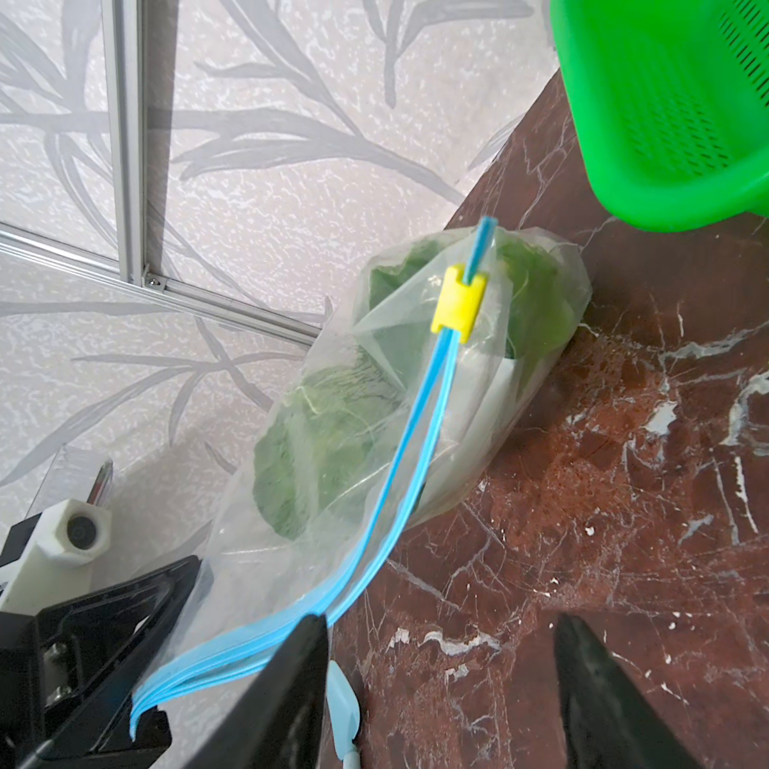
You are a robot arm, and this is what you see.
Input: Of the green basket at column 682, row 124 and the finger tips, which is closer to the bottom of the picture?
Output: The finger tips.
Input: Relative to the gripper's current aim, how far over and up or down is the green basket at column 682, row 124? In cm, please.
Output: 12.9 cm right; 10.3 cm up.
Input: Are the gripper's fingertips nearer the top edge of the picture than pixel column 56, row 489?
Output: No.
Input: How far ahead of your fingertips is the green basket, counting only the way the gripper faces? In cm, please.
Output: 20.2 cm.
